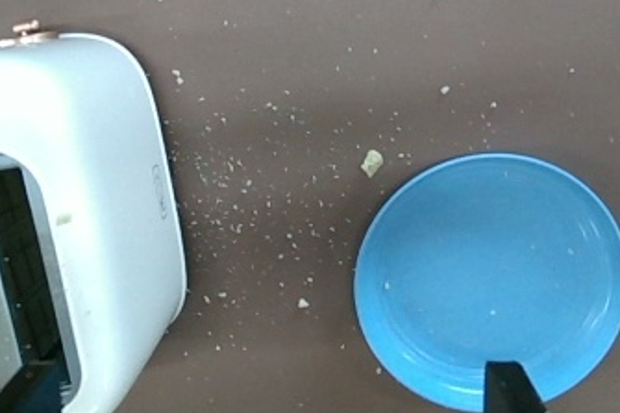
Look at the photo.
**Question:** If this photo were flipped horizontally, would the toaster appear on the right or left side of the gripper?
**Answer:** Right.

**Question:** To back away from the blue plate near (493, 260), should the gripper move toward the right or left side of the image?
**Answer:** Left.

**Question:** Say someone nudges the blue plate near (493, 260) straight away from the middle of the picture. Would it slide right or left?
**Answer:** Right.

